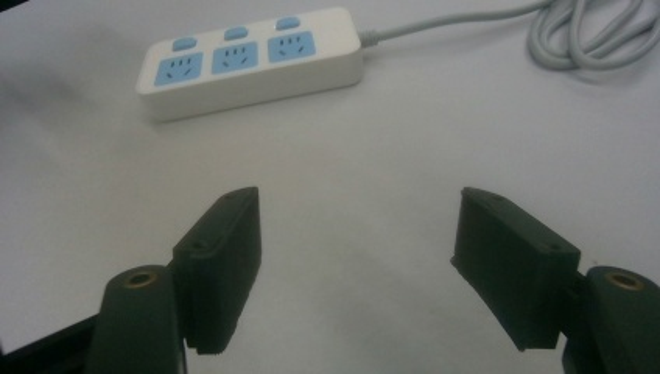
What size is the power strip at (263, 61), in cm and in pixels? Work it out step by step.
Physical span ≈ 16.4 cm
Edges: (138, 86), (359, 42)
Span in pixels = √((359 − 138)² + (86 − 42)²) = 225 px
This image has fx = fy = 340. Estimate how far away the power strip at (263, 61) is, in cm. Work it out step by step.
Distance from the camera = focal length × physical span / span in pixels = 340 × 16.4 / 225 = 24.8 cm
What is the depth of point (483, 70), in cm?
25.7
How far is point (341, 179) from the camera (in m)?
0.212
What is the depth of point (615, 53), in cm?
25.3
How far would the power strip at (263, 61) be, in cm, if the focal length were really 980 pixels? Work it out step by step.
Distance from the camera = focal length × physical span / span in pixels = 980 × 16.4 / 225 = 71.4 cm
